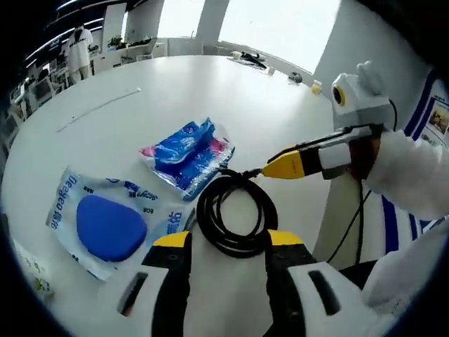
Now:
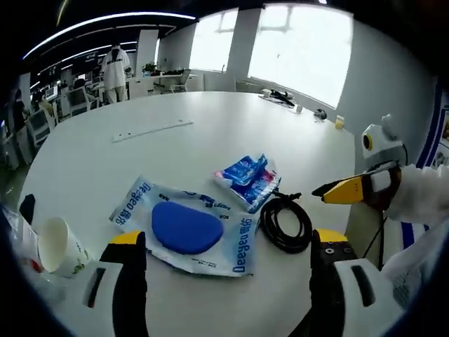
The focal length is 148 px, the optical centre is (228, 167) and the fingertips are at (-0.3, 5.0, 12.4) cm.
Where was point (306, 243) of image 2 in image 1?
[262, 246]
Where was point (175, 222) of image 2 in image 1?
[96, 221]
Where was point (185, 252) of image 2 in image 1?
[108, 259]
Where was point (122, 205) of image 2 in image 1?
[53, 206]
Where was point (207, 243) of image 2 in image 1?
[128, 247]
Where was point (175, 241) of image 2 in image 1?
[98, 245]
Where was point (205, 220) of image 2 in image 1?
[127, 216]
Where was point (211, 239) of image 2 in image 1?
[133, 241]
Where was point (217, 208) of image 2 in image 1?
[140, 198]
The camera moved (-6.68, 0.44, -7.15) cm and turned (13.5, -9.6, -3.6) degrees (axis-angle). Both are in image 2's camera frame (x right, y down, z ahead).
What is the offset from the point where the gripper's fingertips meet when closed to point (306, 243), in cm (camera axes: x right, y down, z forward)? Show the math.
Same point in image 1: (262, 246)
Lens distortion: too large to triangulate
Depth by eye: about 19.6 cm
Right of the camera: about 13.1 cm
Down from the camera: about 12.8 cm
Offset = (right, down, depth) - fingertips = (13.1, 12.8, 19.6) - (-0.3, 5.0, 12.4) = (13.4, 7.8, 7.2) cm
Would the fingertips close on that exact spot? no
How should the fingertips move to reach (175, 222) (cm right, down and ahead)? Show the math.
Same point in image 1: (96, 221)
Lens distortion: too large to triangulate
Depth by eye: about 19.4 cm
Right of the camera: about -7.7 cm
Down from the camera: about 8.0 cm
Offset = (right, down, depth) - fingertips = (-7.7, 8.0, 19.4) - (-0.3, 5.0, 12.4) = (-7.4, 3.0, 7.0) cm
Would the fingertips close on that exact spot? no
